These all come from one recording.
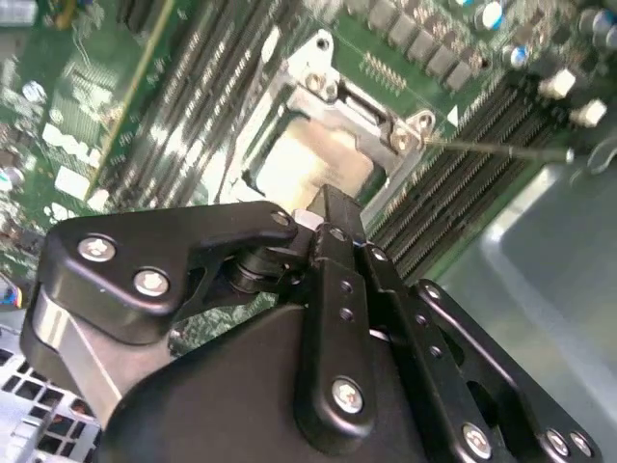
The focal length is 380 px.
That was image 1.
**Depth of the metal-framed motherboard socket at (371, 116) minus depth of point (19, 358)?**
I'd say -76 mm.

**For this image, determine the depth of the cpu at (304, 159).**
173 mm or so.

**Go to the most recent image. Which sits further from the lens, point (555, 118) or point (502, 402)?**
Point (555, 118).

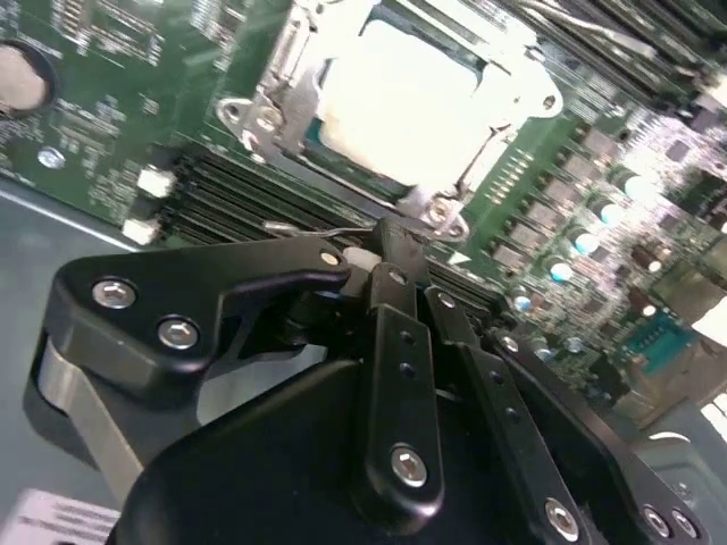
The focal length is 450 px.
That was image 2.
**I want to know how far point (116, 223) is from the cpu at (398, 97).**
121 mm

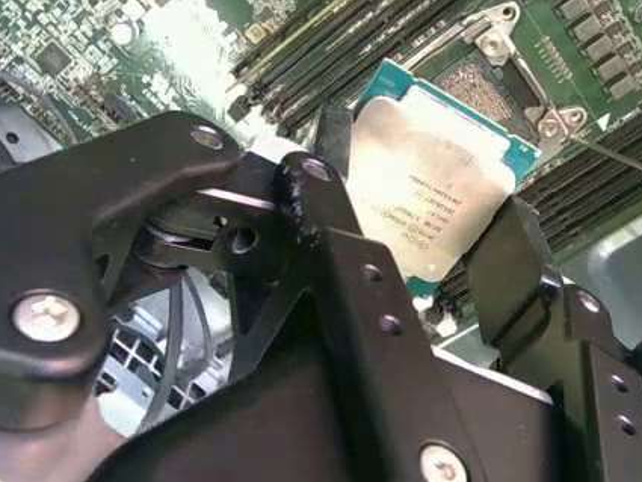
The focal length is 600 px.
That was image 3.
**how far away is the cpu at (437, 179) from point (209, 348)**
approx 246 mm

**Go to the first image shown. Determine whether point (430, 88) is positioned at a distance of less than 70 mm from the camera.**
No

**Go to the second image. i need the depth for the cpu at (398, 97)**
Close to 148 mm.

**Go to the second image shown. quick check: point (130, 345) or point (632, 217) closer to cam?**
Closer: point (130, 345)

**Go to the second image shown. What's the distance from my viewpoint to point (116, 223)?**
179 mm or so.

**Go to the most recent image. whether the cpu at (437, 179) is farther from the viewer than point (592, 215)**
No

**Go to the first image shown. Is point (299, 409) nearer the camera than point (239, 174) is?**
Yes

